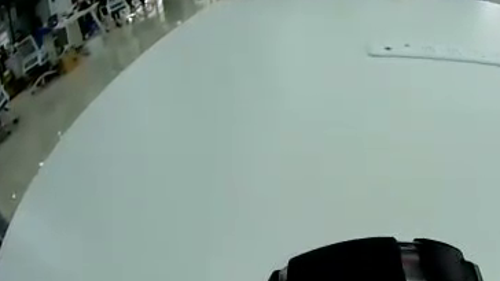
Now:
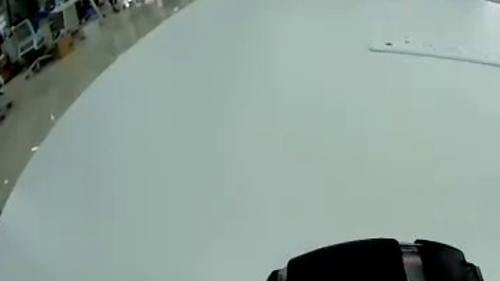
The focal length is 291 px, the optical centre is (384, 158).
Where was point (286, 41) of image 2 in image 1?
[287, 49]
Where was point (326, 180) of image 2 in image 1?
[329, 183]
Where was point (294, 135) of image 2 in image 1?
[297, 140]
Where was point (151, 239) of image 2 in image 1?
[157, 245]
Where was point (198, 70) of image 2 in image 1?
[201, 80]
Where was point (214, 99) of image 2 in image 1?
[218, 108]
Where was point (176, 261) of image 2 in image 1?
[182, 266]
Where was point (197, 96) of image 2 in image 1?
[200, 106]
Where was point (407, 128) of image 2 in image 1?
[409, 129]
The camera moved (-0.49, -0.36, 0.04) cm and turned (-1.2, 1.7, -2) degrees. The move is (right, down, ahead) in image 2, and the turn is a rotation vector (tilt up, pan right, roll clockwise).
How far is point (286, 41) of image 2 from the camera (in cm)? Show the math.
Same point in image 1: (287, 49)
Lens distortion: too large to triangulate
Depth ~ 39.9 cm
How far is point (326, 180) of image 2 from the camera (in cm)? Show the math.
Same point in image 1: (329, 183)
Lens distortion: small
Corrected for the turn = (329, 183) rotated by (1.2, -1.7, 2) degrees = (319, 175)
Shift in x = 319 - 326 = -7 px, too small to triangulate
Depth ~ 21.7 cm
